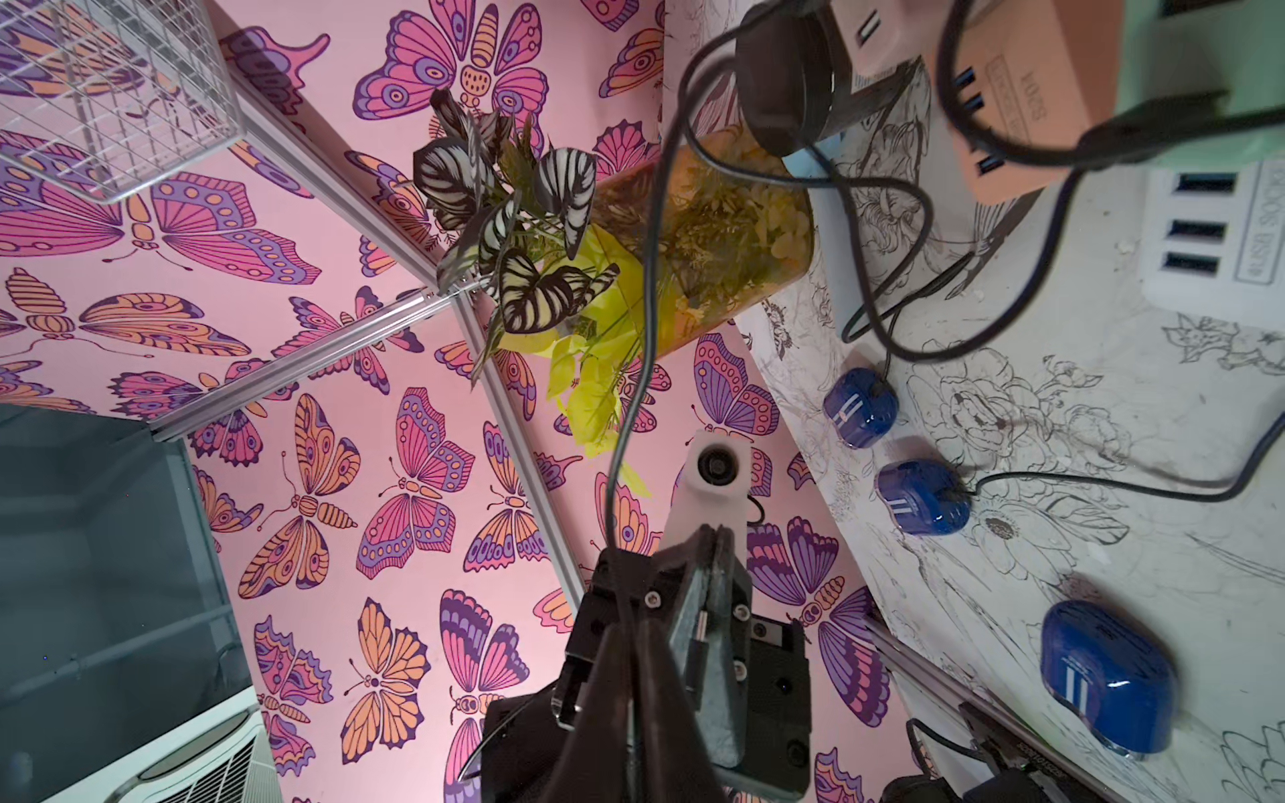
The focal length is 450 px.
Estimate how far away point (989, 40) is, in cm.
15.7
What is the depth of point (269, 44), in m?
0.379
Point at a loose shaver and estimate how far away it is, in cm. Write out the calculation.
Position in the image: (1106, 674)
Edges: (1080, 719), (1138, 631)
Span in pixels = sqrt((1138 - 1080)^2 + (719 - 631)^2) = 105 px
Physical span ≈ 5.9 cm
Depth = focal length * physical span / span in pixels = 450 * 5.9 / 105 = 25.3 cm
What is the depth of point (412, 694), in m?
0.728
